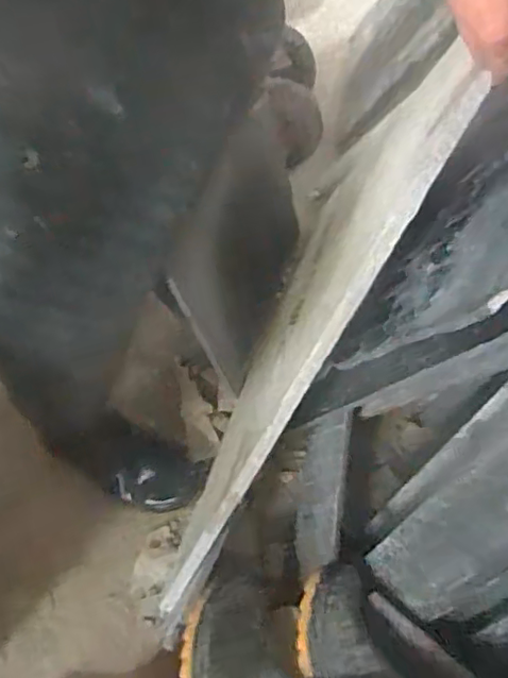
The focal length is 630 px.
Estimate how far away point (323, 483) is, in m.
0.778
